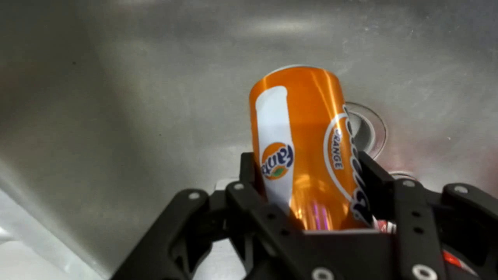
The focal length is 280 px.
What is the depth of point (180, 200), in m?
0.114
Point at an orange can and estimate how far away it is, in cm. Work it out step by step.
Position in the image: (308, 128)
Edge pixels: (256, 162), (353, 141)
Size in the image = √((353 - 256)² + (162 - 141)²) = 99 px
Physical size ≈ 5.1 cm
Distance = focal length × physical size / size in the image = 280 × 5.1 / 99 = 14.4 cm
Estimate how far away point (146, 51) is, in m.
0.201
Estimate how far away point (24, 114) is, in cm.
12.4
